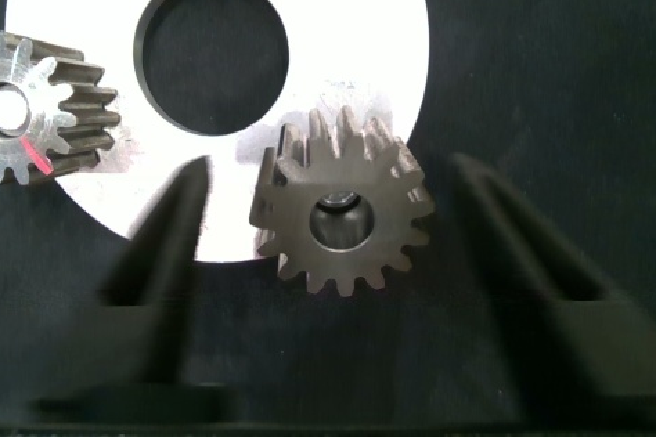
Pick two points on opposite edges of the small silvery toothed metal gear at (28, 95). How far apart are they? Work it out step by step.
Real size: about 4.0 cm
Opposite edges: (6, 180), (42, 42)
Size in pixels = sqrt((42 - 6)^2 + (180 - 42)^2) = 143 px
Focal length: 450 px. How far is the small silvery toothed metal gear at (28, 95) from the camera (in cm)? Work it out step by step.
Distance = focal length * real size / size in pixels = 450 * 4.0 / 143 = 12.6 cm
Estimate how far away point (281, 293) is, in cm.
16.4
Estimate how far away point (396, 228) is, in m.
0.102
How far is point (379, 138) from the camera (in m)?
0.104
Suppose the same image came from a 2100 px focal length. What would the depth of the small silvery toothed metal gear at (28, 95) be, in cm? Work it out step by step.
Distance = focal length * real size / size in pixels = 2100 * 4.0 / 143 = 58.7 cm
